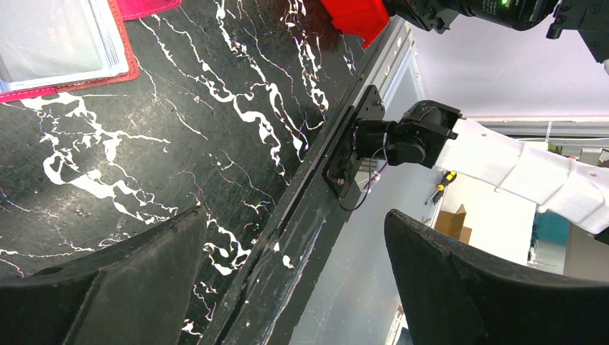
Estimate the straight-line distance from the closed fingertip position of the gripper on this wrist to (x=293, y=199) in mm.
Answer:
268

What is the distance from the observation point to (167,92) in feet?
0.88

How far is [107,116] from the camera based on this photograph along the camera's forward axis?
0.23 m

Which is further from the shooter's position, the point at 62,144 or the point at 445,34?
the point at 445,34

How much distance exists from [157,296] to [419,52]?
708mm

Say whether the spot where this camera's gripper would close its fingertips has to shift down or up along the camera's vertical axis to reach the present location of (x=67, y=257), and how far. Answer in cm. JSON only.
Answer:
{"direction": "down", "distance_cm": 4.2}

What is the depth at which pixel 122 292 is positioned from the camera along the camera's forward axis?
78 millimetres

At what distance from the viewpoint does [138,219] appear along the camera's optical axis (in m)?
0.26

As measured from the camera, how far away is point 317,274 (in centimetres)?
47.5

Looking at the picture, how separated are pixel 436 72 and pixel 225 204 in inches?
22.96

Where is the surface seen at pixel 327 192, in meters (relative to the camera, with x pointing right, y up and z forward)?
(0.044, -0.027, 0.474)

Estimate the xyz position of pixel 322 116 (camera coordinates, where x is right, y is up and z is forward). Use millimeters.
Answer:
(34, 84, 444)

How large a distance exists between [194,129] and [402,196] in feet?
1.77

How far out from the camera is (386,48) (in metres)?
0.57

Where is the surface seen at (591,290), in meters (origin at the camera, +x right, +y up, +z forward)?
(0.042, -0.016, 0.044)

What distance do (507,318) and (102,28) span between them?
0.26 meters

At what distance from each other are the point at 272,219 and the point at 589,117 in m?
0.67

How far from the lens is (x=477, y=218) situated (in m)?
2.45

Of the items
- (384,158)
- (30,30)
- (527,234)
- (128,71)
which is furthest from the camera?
(527,234)

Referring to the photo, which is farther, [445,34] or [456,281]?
[445,34]

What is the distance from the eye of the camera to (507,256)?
2.23 metres

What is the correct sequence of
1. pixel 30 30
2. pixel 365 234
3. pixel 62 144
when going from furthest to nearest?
1. pixel 365 234
2. pixel 62 144
3. pixel 30 30

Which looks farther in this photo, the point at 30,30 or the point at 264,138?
the point at 264,138

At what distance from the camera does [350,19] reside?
42.8 cm

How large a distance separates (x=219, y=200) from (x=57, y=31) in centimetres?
18.8

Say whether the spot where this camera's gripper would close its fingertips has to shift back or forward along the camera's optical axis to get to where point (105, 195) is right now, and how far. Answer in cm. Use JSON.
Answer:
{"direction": "forward", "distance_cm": 8.9}

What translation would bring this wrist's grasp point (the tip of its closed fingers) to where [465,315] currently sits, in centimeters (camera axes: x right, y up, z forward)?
(4.4, -1.7, -7.2)
